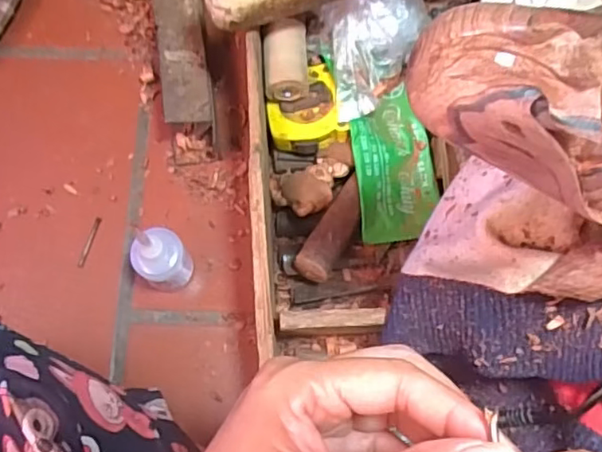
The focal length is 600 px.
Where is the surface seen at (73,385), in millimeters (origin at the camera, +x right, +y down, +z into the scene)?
(-118, 83, 313)

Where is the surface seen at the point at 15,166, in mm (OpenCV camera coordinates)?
(-224, -47, 473)

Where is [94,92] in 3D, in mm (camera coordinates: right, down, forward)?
(-168, -109, 490)

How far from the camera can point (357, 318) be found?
0.35 metres

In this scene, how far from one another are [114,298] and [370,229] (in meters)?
0.20

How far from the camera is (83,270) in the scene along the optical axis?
0.45 meters

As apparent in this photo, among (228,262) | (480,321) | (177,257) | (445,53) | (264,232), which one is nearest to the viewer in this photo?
(445,53)

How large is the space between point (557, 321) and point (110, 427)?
0.23 m

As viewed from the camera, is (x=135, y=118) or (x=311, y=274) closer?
(x=311, y=274)

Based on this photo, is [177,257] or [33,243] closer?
[177,257]

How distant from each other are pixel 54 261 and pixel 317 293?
0.670ft

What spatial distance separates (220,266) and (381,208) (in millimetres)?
132

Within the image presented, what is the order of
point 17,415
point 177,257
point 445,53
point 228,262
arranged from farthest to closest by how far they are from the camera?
point 228,262 > point 177,257 > point 17,415 > point 445,53

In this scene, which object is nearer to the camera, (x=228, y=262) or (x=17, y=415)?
(x=17, y=415)

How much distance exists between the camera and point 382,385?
7.93 inches

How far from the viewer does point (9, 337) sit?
1.034 feet

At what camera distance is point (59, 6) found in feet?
1.68

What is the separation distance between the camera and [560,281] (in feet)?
0.88

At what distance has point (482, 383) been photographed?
0.35 metres

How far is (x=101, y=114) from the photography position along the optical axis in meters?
0.48

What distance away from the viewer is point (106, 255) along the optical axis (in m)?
0.46

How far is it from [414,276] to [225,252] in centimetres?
17.7
